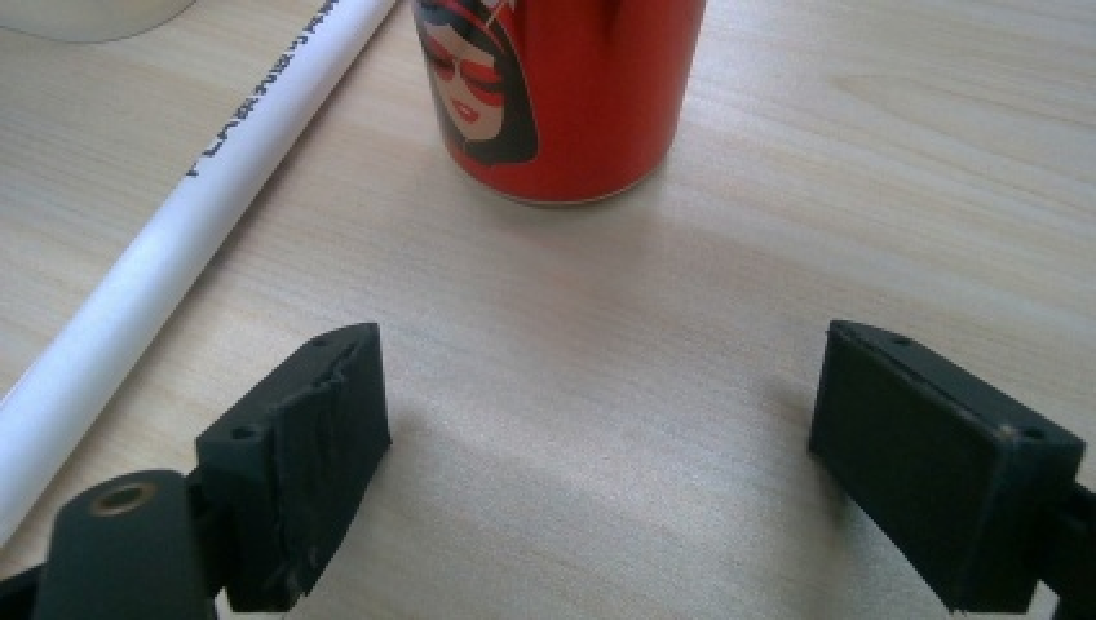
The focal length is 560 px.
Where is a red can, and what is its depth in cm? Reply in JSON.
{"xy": [557, 73], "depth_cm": 9.7}
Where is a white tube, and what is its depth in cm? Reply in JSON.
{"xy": [55, 401], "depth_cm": 9.9}
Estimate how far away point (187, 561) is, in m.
0.047
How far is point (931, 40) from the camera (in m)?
0.159
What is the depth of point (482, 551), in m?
0.094
